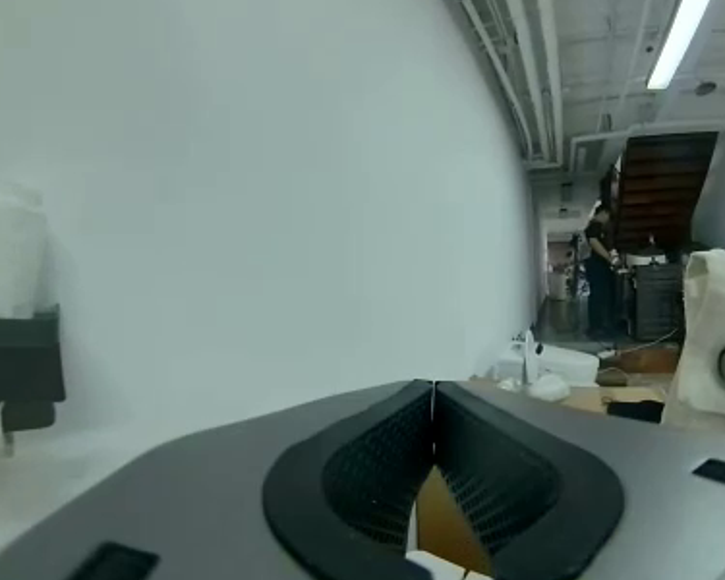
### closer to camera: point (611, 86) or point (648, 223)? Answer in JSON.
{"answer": "point (611, 86)"}

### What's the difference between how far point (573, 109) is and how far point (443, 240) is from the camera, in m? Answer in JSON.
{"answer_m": 1.167}

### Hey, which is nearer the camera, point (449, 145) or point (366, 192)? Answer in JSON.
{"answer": "point (366, 192)"}

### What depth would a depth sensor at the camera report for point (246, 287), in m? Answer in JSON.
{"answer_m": 0.458}

